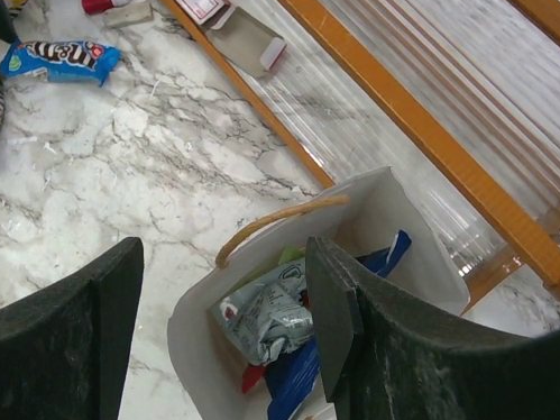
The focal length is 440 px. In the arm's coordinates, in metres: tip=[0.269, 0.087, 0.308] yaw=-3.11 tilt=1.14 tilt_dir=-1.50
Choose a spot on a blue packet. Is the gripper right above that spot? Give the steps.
Blue packet: at (66, 60)
Where the gripper would land: (256, 280)
Offset right in the image ~ -0.198 m
Offset up in the image ~ 0.231 m
Image right, in the arm's axes = (cos(yaw), sin(yaw)) = (cos(-3.11), sin(-3.11)) = (-1.000, -0.032)
Image up, in the arm's axes = (-sin(yaw), cos(yaw)) = (0.032, -1.000)
Move = offset right * image right + offset up * image up = -0.198 * (-1.000, -0.032) + 0.231 * (0.032, -1.000) = (0.205, -0.225) m
Goal = tip + move = (0.269, 0.087) + (0.205, -0.225) = (0.474, -0.138) m
Length of the move = sqrt(0.205**2 + (-0.225)**2) = 0.304 m
Lined up (within 0.02 m)? 0.304 >= 0.02, so no
